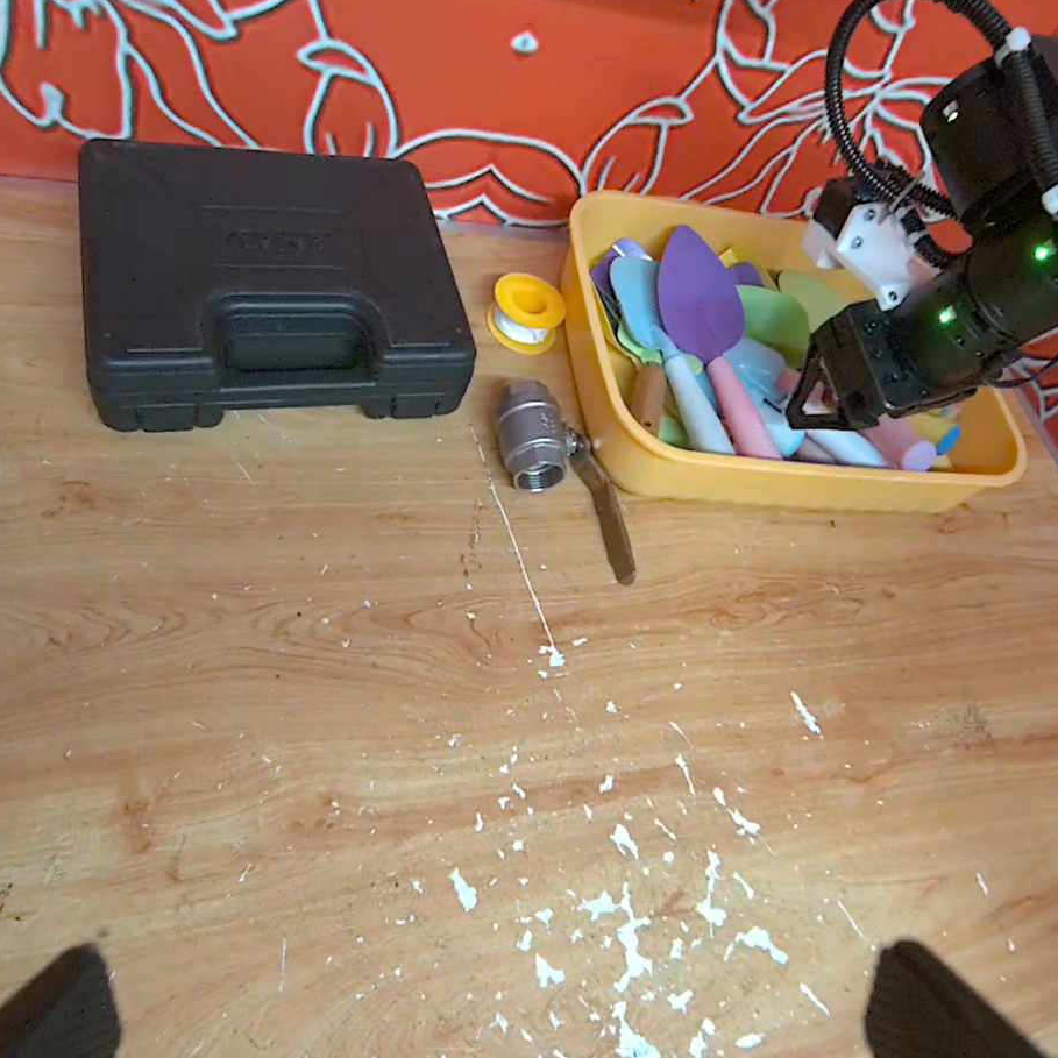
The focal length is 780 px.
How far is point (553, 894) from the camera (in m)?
0.417
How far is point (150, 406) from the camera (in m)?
0.459
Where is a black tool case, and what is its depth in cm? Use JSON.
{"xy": [267, 264], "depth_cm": 49.4}
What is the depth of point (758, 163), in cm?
71.6
